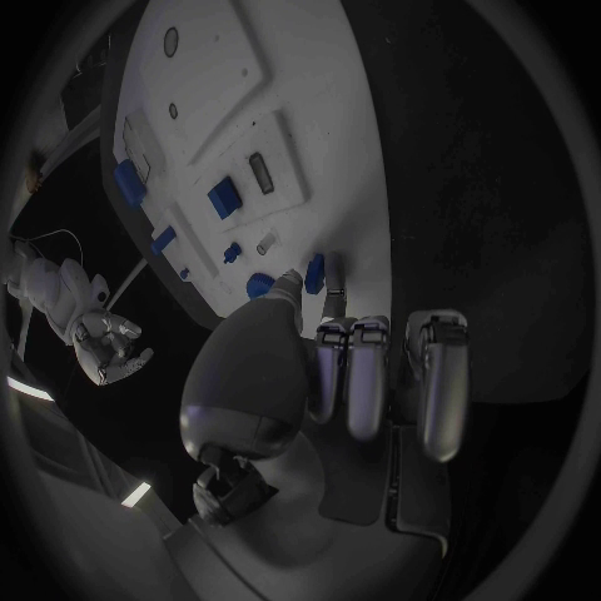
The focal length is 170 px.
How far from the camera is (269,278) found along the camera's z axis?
0.195 metres

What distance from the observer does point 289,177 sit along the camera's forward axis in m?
0.101

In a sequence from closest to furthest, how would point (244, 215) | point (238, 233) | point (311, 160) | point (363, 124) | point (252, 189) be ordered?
point (363, 124), point (311, 160), point (252, 189), point (244, 215), point (238, 233)

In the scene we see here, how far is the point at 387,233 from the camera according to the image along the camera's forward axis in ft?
0.352

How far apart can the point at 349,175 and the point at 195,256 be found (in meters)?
0.224

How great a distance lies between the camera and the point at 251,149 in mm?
96

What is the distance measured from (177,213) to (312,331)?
22.7cm

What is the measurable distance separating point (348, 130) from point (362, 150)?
1.2 centimetres

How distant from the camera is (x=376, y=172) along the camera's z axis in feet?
0.279

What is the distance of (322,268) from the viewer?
0.474 feet

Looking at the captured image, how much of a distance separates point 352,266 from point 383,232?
0.038m

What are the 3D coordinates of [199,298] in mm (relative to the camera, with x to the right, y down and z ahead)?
(-268, -5, 397)

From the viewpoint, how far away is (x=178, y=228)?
191mm

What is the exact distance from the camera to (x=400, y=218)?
0.336 feet

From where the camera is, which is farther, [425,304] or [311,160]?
[425,304]

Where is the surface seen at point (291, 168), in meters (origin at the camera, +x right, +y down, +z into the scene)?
(-0.007, -0.068, 0.096)

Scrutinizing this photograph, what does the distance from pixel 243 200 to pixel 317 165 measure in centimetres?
6.7

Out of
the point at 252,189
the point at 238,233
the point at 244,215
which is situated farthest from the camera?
the point at 238,233

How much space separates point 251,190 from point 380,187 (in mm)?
93

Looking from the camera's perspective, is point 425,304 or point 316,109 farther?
point 425,304

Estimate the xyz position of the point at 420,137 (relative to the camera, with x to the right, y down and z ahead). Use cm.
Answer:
(6.7, -7.5, 6.6)

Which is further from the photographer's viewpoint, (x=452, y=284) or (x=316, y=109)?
(x=452, y=284)

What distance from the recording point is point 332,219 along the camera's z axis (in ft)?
0.392
